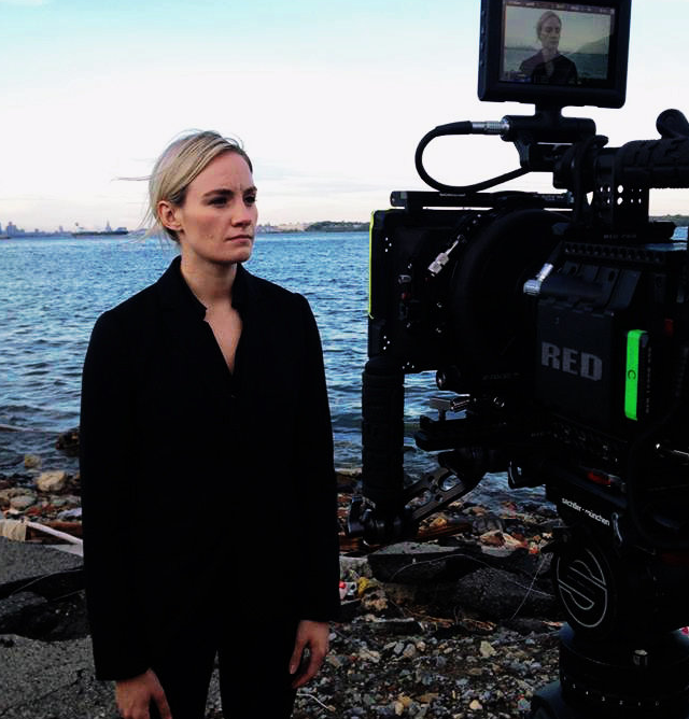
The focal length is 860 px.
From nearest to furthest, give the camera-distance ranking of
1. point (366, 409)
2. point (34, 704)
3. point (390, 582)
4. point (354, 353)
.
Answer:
point (366, 409) → point (34, 704) → point (390, 582) → point (354, 353)

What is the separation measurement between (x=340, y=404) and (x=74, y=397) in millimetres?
5788

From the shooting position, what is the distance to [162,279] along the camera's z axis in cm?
243

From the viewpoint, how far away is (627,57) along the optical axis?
3157mm

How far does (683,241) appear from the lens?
2.51m

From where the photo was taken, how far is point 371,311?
10.4 feet

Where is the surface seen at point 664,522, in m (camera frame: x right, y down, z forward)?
(0.90, 0.46, 2.41)

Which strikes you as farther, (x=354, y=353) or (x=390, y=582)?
(x=354, y=353)

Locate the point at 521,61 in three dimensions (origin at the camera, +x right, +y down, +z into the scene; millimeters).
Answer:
(624, -1049, 3030)

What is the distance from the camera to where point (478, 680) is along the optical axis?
13.8ft

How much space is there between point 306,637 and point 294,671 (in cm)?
11

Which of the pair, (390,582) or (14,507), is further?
(14,507)

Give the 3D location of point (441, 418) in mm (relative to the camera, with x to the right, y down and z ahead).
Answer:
(348, 210, 3062)

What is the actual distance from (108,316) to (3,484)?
9455 millimetres

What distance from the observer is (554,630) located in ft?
16.1

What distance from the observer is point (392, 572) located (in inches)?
222

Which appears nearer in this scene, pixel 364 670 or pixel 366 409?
pixel 366 409

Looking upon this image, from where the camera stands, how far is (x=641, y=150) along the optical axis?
2.39 meters

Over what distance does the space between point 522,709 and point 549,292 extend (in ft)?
7.46

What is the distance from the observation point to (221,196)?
7.63ft

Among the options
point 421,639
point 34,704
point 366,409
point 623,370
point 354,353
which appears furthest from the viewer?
point 354,353

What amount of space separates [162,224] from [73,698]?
8.80 ft

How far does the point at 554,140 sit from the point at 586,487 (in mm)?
1284
